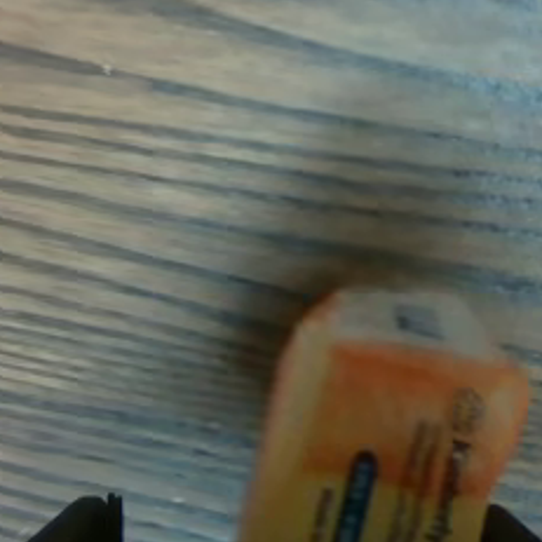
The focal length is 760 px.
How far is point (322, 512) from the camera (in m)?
0.077
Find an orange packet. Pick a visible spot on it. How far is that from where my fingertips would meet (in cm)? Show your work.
Where the fingertips would meet: at (294, 541), depth ≈ 9.5 cm
Orange packet: at (400, 397), depth ≈ 7.6 cm
Ahead = object depth - fingertip depth = 7.6 - 9.5 = -1.9 cm
Right of the fingertips ≈ 1.1 cm
Down from the fingertips ≈ -2.1 cm
Distance = √(ahead² + right² + down²) = √((-1.9)² + 1.1² + (-2.1)²) = 3.0 cm
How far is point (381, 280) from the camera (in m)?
0.127
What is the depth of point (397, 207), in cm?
12.6
